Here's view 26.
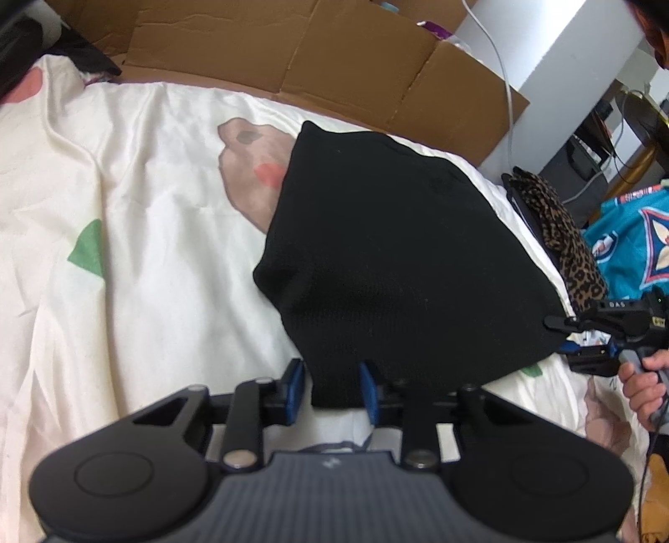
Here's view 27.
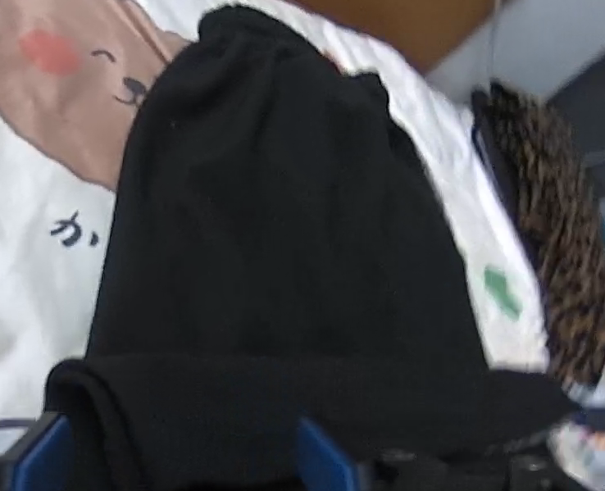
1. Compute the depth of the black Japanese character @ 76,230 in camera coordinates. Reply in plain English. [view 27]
Roughly 26.2 centimetres.
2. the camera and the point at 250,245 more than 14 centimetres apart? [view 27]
yes
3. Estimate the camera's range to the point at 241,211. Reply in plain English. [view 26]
About 20.8 centimetres from the camera.
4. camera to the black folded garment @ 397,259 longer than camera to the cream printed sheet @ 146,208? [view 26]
yes
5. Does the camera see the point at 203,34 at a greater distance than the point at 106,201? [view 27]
yes
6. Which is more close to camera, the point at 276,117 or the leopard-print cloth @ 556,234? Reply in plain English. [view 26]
The nearer one is the point at 276,117.
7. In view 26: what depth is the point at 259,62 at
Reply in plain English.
That's 39.9 centimetres.
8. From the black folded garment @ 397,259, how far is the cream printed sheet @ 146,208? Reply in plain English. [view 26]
Around 17.7 centimetres.
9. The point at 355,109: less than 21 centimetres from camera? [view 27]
no
